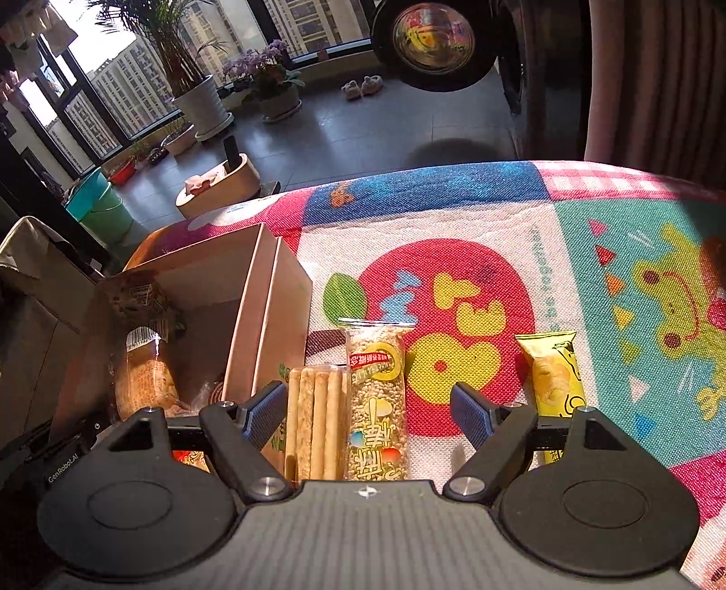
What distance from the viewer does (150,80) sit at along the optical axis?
1990 mm

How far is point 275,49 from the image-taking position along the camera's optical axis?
147.5 cm

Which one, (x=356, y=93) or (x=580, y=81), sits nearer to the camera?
(x=580, y=81)

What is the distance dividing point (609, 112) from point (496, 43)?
0.972 metres

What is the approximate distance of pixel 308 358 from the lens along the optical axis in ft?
0.704

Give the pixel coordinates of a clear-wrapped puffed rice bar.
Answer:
[376, 403]

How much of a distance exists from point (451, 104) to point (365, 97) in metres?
0.526

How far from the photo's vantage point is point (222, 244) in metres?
0.208

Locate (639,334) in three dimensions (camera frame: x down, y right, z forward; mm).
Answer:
(18, 163, 156)

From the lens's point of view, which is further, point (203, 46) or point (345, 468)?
point (203, 46)

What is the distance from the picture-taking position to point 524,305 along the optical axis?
19.1cm

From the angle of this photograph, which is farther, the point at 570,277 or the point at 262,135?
the point at 262,135

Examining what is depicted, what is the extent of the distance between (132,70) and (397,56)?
2.523m

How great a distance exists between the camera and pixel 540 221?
0.216 meters

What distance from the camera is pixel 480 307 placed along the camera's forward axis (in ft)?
0.654

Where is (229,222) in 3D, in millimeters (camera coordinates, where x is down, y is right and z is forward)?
(-82, -137, 312)

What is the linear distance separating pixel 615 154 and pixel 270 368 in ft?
1.652

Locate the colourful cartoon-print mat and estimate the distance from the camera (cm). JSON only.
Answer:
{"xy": [612, 290], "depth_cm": 17.5}

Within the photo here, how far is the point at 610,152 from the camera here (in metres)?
0.354
